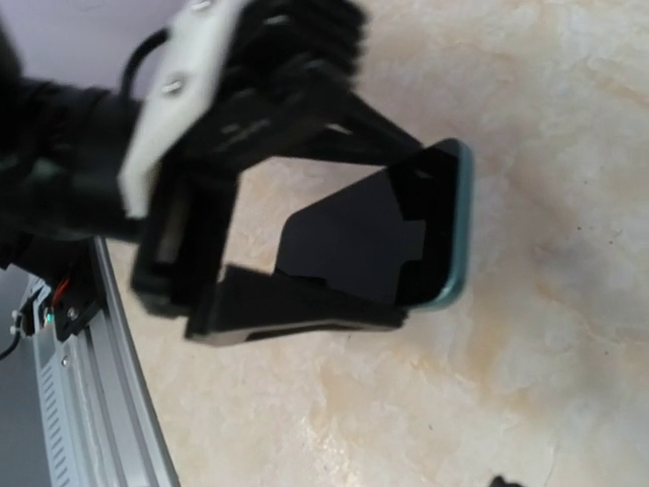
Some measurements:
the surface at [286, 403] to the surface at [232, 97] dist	23.9 cm
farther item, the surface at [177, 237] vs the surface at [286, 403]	The surface at [286, 403]
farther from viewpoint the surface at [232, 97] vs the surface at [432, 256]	The surface at [432, 256]
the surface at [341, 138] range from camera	22.8 cm
